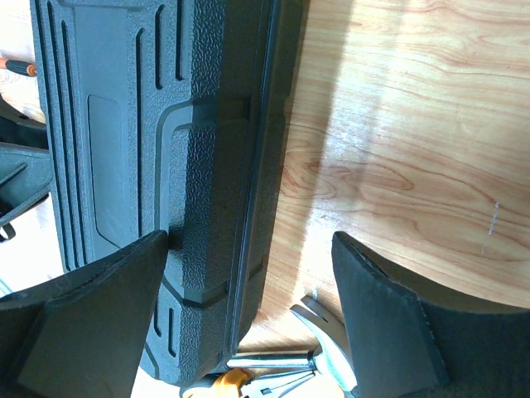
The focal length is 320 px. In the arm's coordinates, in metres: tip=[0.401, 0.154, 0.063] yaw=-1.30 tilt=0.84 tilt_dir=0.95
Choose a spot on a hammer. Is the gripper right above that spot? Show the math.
Hammer: at (330, 358)
Where the gripper would land: (296, 215)
Error right in the image ≈ 0.031 m
Error up in the image ≈ -0.074 m
Image right, in the arm's axes = (cos(yaw), sin(yaw)) = (cos(-1.30), sin(-1.30)) = (0.267, -0.964)
Image up, in the arm's axes = (-sin(yaw), cos(yaw)) = (0.964, 0.267)
Move = error right × image right + error up × image up = 0.031 × (0.267, -0.964) + (-0.074) × (0.964, 0.267) = (-0.063, -0.050) m
Goal = tip + move = (0.401, 0.154) + (-0.063, -0.050) = (0.338, 0.104) m
Length of the move = √((-0.063)² + (-0.050)²) = 0.080 m
Lined up (within 0.02 m)? 0.080 ≥ 0.02, so no
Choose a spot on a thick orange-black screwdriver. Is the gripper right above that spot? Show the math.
Thick orange-black screwdriver: at (22, 68)
Where the gripper would land: (296, 215)
Error right in the image ≈ -0.305 m
Error up in the image ≈ 0.099 m
Image right, in the arm's axes = (cos(yaw), sin(yaw)) = (cos(-1.30), sin(-1.30)) = (0.267, -0.964)
Image up, in the arm's axes = (-sin(yaw), cos(yaw)) = (0.964, 0.267)
Move = error right × image right + error up × image up = -0.305 × (0.267, -0.964) + 0.099 × (0.964, 0.267) = (0.014, 0.320) m
Goal = tip + move = (0.401, 0.154) + (0.014, 0.320) = (0.415, 0.474) m
Length of the move = √(0.014² + 0.320²) = 0.320 m
Lined up (within 0.02 m)? 0.320 ≥ 0.02, so no
